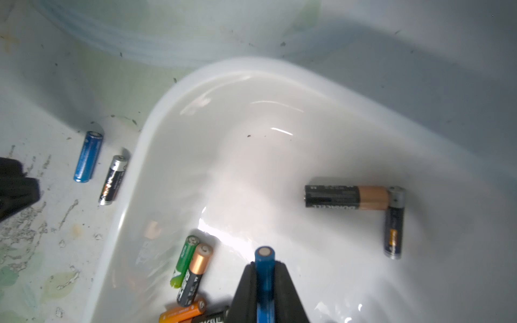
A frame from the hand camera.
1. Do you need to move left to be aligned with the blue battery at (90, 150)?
Yes
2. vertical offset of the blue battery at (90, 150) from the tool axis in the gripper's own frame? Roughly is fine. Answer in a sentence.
You need 30mm up.
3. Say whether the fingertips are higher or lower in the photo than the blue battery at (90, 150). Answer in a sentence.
The fingertips are lower in the photo.
